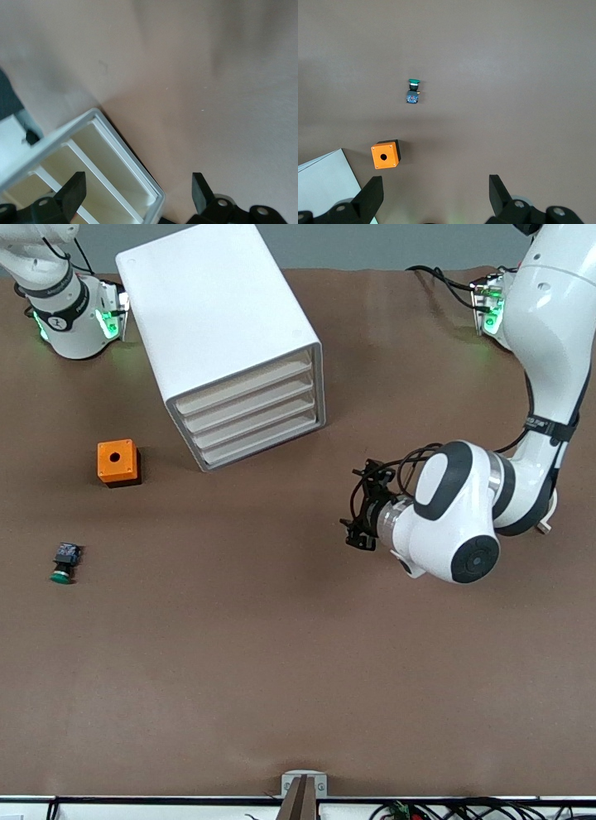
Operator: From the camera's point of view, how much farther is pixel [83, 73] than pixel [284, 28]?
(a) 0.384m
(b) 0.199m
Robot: (b) 0.199m
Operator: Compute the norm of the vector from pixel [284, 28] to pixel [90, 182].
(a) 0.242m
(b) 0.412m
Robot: (b) 0.412m
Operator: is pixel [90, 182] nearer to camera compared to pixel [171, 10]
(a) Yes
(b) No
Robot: (b) No
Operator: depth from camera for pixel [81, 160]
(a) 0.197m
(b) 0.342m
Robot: (b) 0.342m
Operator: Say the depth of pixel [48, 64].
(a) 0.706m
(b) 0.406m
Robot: (b) 0.406m
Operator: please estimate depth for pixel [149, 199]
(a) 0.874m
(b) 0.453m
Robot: (b) 0.453m
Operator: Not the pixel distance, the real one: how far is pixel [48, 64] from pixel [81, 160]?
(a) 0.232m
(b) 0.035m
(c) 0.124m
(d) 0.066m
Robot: (a) 0.232m
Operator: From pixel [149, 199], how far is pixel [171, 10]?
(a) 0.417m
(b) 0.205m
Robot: (a) 0.417m
